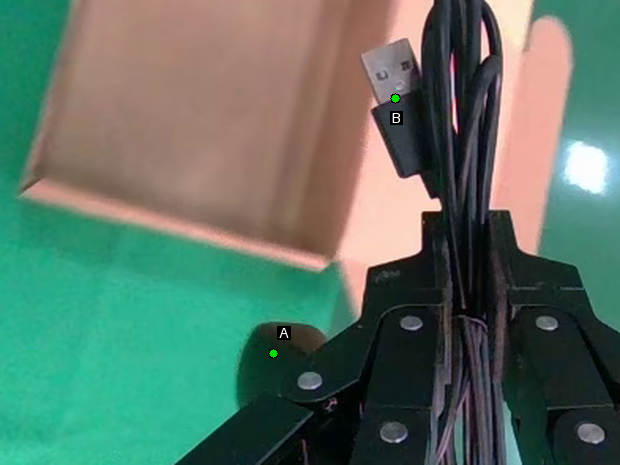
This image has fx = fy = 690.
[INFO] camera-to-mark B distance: 14.7 centimeters
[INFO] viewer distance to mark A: 48.3 centimeters
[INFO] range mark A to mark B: 35.7 centimeters
